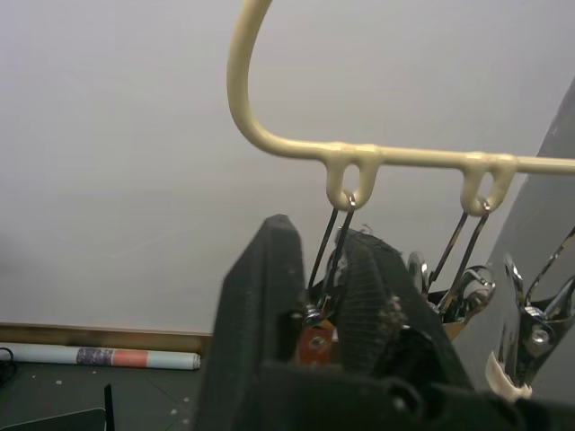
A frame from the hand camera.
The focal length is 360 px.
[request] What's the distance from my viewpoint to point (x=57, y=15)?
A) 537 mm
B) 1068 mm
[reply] A
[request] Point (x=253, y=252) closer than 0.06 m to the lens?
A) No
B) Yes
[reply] A
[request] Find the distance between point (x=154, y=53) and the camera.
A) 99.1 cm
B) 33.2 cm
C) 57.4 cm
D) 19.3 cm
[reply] C
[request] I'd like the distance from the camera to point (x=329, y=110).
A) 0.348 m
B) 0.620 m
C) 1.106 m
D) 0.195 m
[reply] B
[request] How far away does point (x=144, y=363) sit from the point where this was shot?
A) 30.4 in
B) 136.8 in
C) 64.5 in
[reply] A
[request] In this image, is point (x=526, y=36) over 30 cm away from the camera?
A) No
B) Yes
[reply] B
